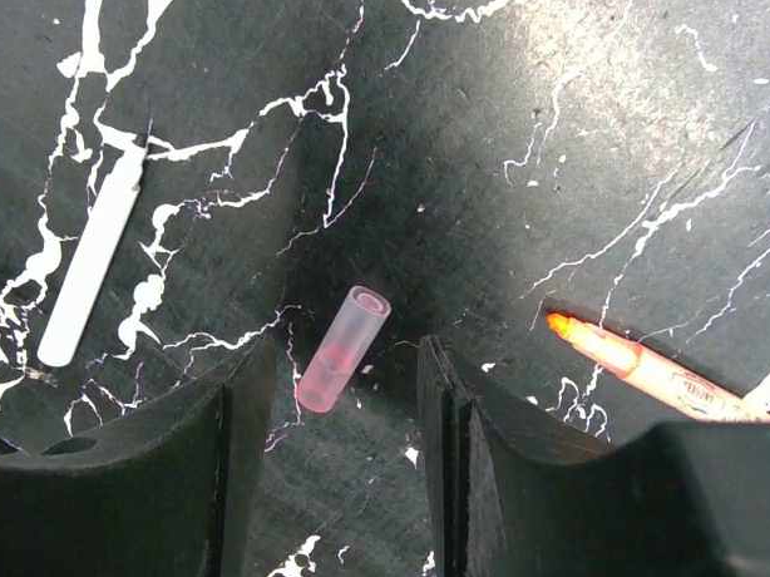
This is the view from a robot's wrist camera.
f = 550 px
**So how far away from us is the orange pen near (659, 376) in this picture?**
I'd estimate 14.5 cm.

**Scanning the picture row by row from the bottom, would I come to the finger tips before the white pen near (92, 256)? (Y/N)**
Y.

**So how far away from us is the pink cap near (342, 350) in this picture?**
I'd estimate 15.3 cm.

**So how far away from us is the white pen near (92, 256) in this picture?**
I'd estimate 15.8 cm.

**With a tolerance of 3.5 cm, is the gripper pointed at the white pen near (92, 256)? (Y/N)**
N

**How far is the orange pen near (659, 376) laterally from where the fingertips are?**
Something like 8.4 cm right.

